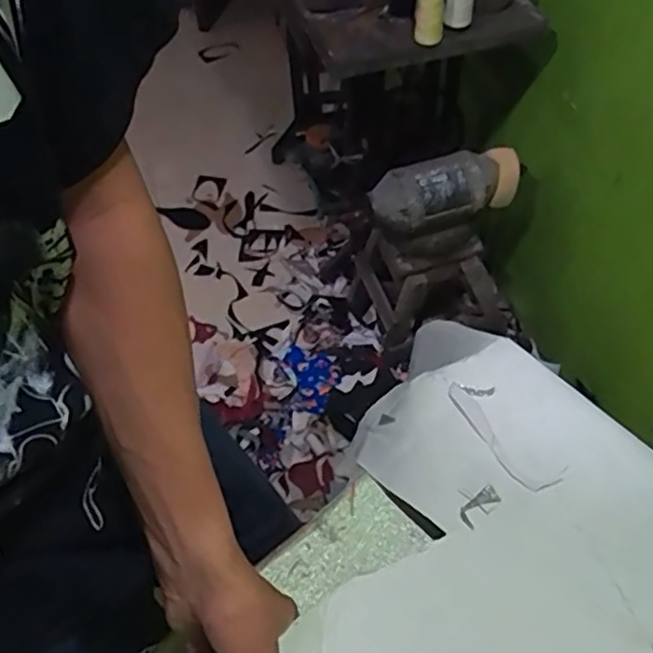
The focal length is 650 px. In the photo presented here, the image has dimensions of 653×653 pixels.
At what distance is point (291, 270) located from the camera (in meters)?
1.775

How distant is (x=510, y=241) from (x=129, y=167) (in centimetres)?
120.8

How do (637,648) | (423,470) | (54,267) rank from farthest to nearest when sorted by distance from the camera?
(423,470)
(637,648)
(54,267)

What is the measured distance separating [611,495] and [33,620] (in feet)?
1.481

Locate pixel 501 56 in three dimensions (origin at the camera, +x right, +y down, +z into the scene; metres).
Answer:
(0.345, -0.532, 1.265)

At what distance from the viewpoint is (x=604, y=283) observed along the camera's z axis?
48.31 inches

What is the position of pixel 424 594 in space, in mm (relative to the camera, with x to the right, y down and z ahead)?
(78, 210, 519)

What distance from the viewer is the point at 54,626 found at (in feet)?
1.311

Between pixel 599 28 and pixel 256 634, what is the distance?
99.3cm

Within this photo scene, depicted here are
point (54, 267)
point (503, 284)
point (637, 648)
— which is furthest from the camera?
point (503, 284)

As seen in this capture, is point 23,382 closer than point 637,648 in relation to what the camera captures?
Yes

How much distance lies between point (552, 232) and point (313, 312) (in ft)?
2.062

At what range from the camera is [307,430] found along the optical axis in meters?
1.455

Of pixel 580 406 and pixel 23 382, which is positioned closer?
pixel 23 382

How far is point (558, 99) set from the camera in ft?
3.811

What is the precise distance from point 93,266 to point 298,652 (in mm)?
307

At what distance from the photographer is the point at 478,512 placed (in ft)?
1.834

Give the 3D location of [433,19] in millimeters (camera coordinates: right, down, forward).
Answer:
(167, -480, 1004)

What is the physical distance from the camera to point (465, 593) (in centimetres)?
52.4

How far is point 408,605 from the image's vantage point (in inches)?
20.09

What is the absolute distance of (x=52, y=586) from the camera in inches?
15.86

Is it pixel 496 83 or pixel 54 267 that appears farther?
pixel 496 83

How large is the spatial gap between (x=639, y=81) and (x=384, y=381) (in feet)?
2.767
